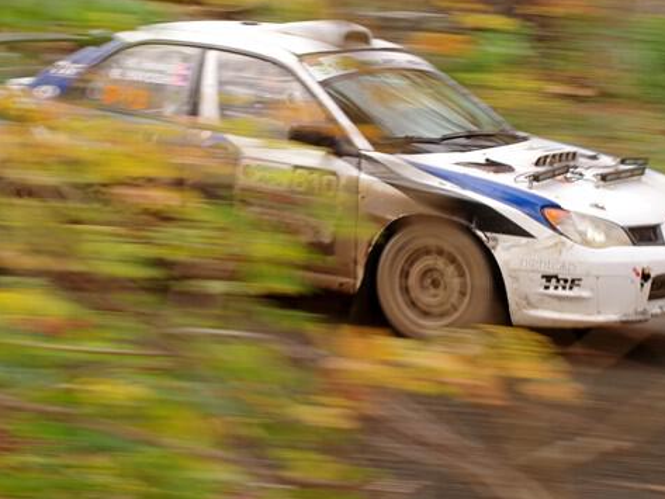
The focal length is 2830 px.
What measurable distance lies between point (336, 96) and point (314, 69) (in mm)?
308

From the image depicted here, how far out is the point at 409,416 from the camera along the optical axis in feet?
22.3

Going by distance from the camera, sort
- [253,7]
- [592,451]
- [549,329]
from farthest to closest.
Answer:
[549,329], [592,451], [253,7]

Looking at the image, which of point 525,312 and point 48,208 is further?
point 525,312

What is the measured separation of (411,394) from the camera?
6554 millimetres

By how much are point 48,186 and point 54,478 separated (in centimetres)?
63

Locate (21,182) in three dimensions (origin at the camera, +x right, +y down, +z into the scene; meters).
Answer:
(-0.65, -0.14, 5.90)

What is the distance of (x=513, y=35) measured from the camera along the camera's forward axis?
6.21 metres

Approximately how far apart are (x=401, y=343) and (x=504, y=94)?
615mm

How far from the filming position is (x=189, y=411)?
237 inches

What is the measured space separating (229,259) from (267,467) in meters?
0.62

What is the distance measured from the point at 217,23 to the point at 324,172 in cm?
47

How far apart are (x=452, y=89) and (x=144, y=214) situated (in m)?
1.22

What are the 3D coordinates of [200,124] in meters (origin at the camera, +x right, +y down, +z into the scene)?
(-0.29, -0.27, 6.22)

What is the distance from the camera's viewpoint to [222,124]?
6.28 metres

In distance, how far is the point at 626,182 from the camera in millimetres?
13679

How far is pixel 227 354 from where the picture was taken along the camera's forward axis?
6138mm

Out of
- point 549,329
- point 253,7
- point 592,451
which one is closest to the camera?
point 253,7

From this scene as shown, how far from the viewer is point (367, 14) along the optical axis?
6049mm

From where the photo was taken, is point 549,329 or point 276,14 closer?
point 276,14

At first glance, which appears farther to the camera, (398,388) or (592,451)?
(592,451)

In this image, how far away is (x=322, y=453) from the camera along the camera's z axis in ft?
21.8

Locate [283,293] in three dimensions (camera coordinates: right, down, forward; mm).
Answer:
(-108, 96, 6217)
